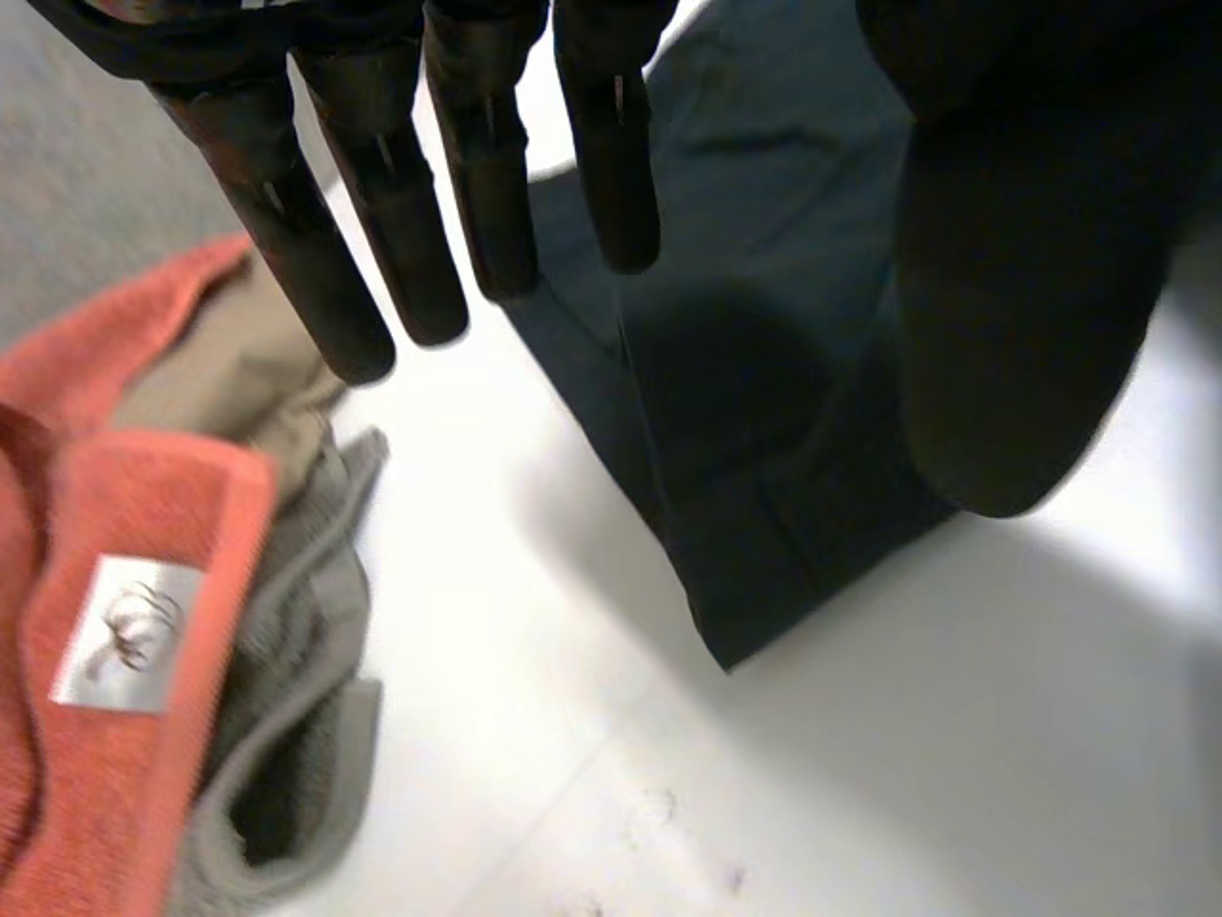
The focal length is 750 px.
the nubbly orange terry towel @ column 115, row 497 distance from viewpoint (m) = 0.280
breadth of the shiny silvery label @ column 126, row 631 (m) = 0.033
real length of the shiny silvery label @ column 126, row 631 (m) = 0.050
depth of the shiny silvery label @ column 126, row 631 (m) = 0.256
